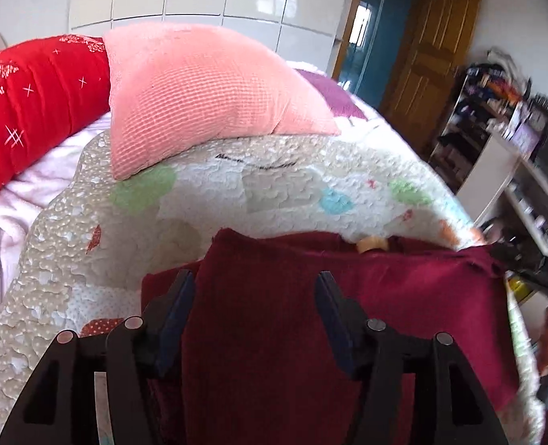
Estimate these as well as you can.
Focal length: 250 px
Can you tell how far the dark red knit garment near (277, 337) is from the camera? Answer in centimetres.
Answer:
15.3
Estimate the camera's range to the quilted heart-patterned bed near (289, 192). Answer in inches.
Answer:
12.4
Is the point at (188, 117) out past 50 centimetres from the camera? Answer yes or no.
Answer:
No.
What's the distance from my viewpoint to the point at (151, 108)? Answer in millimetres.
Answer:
251
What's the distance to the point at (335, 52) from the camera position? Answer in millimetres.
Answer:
2004
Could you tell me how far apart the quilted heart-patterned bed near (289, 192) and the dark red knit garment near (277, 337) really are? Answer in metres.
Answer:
0.199
